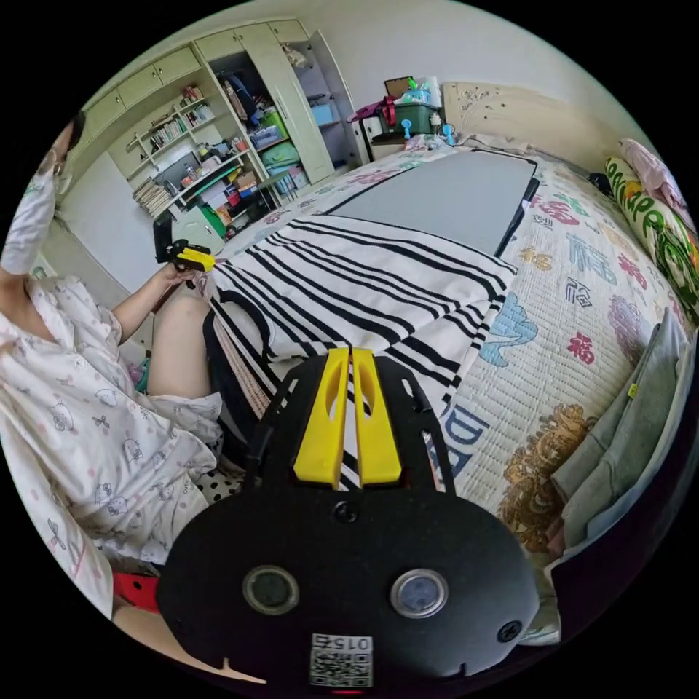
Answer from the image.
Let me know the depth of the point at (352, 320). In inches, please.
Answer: From where the picture was taken, the point at (352, 320) is about 14.0 inches away.
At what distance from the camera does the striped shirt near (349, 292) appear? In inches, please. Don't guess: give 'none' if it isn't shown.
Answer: Judging by eye, the striped shirt near (349, 292) is 15.5 inches from the camera.
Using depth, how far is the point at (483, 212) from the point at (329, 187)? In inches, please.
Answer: Measured in 3D, the distance from the point at (483, 212) to the point at (329, 187) is 35.2 inches.
